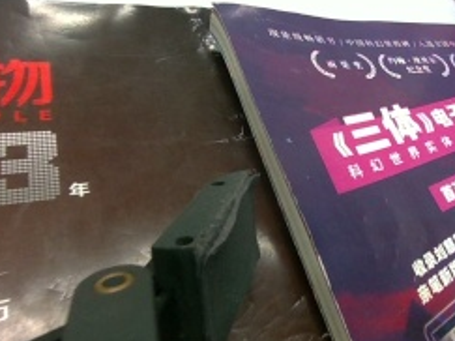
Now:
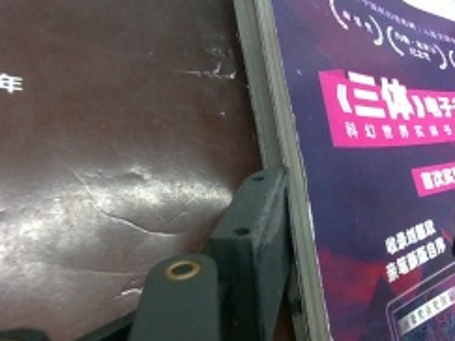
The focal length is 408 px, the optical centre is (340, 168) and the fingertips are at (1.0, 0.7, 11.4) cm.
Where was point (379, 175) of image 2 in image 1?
[393, 203]
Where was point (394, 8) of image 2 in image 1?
[382, 34]
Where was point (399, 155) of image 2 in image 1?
[412, 178]
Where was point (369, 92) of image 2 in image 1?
[369, 128]
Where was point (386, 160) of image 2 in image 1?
[399, 186]
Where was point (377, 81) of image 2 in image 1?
[376, 114]
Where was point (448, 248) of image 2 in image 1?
out of view
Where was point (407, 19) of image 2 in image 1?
[399, 39]
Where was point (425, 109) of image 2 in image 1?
[434, 123]
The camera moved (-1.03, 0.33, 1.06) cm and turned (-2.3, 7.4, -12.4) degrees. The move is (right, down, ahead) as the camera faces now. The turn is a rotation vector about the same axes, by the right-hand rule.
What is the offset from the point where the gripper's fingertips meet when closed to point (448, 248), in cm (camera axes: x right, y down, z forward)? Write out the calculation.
In image 1: out of view, so can't triangulate
Depth ~ 12.1 cm
Right of the camera = (x - centre x) * depth / focal length = (448 - 340) * 12.1 / 408 = 3.2 cm
Down from the camera = (y - centre y) * depth / focal length = (248 - 168) * 12.1 / 408 = 2.4 cm
From the fingertips = (right, down, depth) - fingertips = (3.2, 2.4, 12.1) - (1.0, 0.7, 11.4) = (2.2, 1.7, 0.7) cm
Would the fingertips close on that exact spot? maybe
